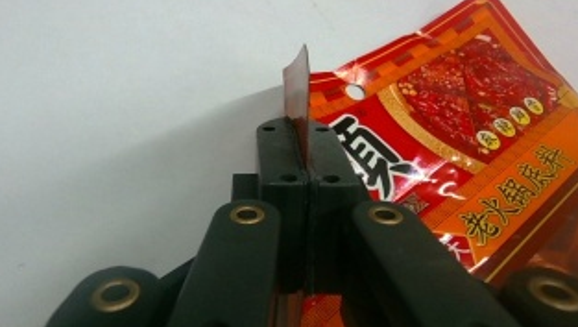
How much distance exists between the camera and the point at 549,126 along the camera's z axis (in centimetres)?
15.3

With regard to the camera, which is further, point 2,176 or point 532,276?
point 2,176

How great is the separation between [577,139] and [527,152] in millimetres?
25

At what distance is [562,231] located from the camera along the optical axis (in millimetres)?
124

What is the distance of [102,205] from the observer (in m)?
0.10

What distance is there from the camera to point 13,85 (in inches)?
4.22

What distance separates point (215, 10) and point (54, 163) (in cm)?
8.3

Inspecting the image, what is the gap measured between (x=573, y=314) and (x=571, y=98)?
0.460 feet

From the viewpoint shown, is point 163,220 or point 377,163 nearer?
point 163,220

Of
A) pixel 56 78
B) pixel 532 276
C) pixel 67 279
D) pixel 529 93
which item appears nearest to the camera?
pixel 532 276

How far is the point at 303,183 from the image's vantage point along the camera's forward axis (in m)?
0.08

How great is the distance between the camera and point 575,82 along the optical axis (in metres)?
0.20

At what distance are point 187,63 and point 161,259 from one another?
0.07 meters

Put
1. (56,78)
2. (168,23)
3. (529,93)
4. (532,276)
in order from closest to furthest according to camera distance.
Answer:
(532,276), (56,78), (168,23), (529,93)

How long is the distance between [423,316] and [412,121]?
96mm

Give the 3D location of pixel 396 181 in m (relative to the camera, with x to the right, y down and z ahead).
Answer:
(0.032, 0.006, 0.124)

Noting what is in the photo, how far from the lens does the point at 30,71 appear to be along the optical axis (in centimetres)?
11.1

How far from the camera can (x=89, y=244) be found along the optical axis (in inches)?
3.61

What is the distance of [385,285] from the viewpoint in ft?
0.20

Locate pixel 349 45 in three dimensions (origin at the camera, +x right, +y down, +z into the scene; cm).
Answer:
(2.4, -4.7, 16.2)

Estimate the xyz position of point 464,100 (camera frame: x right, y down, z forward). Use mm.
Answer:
(64, -23, 151)

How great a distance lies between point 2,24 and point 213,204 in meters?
0.09

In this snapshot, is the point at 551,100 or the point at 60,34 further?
the point at 551,100
